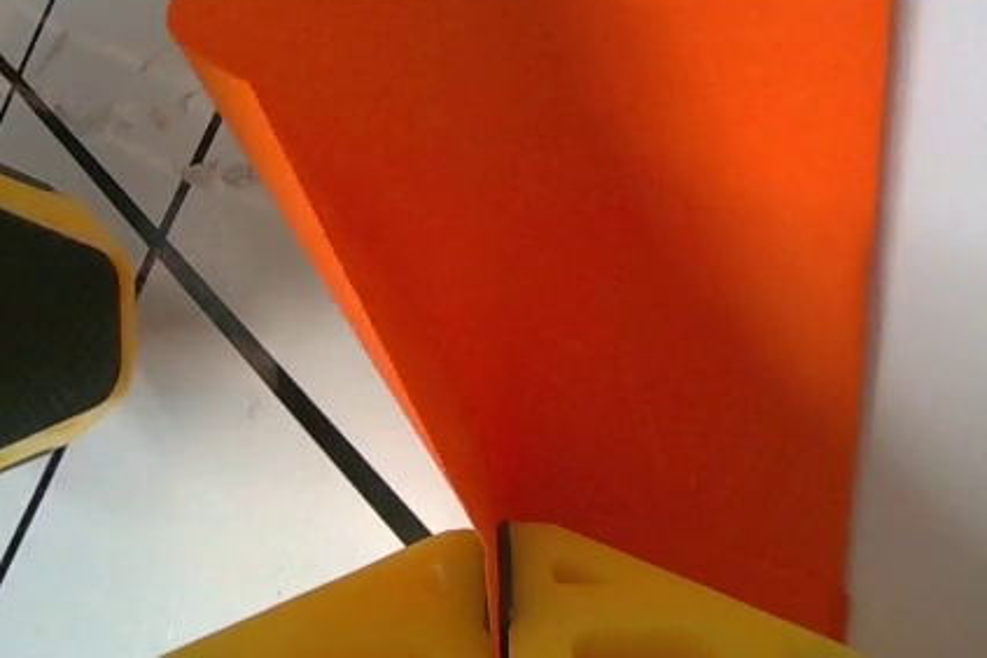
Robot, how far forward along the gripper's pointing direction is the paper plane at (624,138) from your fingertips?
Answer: 3.2 cm.
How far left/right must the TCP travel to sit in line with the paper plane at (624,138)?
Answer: Right: 1.4 cm.
